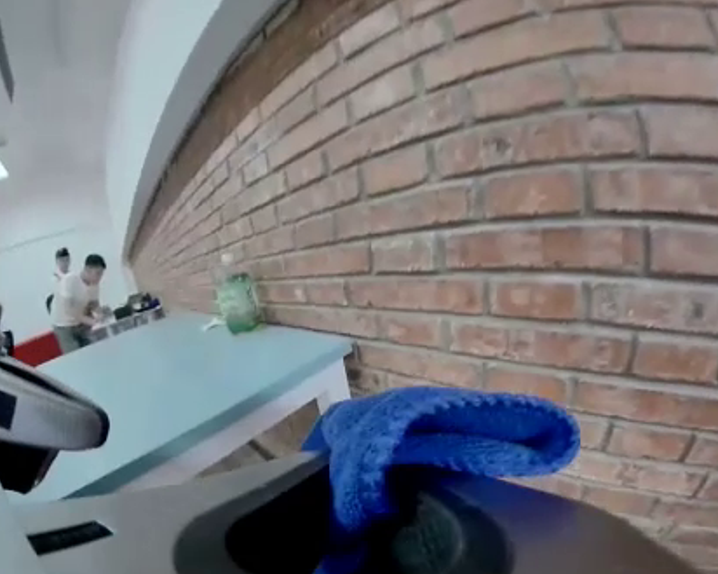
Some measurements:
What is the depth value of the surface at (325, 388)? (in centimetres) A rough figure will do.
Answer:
Approx. 46 centimetres.
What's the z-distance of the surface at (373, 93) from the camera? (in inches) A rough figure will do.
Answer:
Approx. 14 inches.
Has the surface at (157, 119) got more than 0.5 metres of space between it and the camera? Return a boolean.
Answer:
True
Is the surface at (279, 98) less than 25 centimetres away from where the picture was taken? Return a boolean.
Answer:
False
